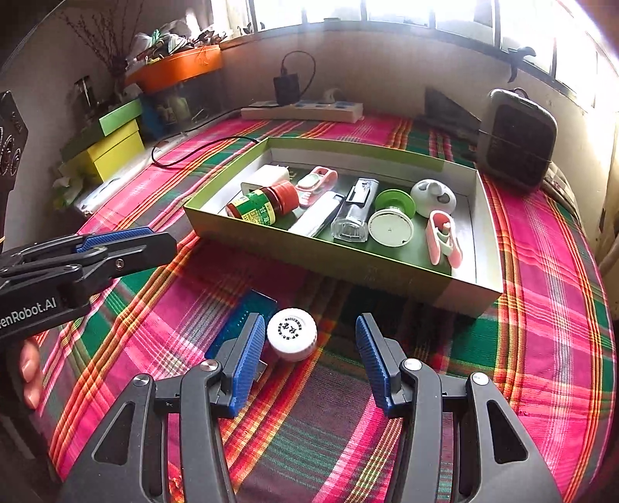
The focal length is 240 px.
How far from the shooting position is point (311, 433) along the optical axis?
0.102 meters

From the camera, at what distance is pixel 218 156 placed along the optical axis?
32.4cm

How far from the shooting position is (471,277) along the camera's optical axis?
0.498 feet

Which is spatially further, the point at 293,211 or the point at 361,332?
the point at 293,211

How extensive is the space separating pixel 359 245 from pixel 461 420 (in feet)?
0.471

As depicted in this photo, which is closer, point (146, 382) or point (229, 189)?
point (146, 382)

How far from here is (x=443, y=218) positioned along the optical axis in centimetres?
17.1

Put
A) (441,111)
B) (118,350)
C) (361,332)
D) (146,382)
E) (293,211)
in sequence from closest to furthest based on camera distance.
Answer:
(146,382) → (361,332) → (118,350) → (293,211) → (441,111)

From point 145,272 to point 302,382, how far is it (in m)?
0.170

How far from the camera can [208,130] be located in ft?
1.455

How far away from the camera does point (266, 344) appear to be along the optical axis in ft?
0.450

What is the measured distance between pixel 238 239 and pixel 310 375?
0.109 meters

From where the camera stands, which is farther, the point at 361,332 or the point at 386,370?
the point at 361,332

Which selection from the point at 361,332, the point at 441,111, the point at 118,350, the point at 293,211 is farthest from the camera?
the point at 441,111

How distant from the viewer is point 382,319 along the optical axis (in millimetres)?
142

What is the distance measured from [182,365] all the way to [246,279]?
78 millimetres

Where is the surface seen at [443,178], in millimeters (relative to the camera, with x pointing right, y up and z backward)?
(140, 84, -207)

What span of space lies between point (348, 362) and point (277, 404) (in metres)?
0.047

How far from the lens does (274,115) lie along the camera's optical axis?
42.2 centimetres

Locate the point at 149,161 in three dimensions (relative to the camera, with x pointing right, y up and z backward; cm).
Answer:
(-32.4, 20.0, -37.7)

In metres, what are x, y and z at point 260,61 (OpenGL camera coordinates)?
(-0.118, 0.495, -0.433)

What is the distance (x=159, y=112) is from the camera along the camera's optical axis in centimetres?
45.2

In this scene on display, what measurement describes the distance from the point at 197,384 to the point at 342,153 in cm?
24.6
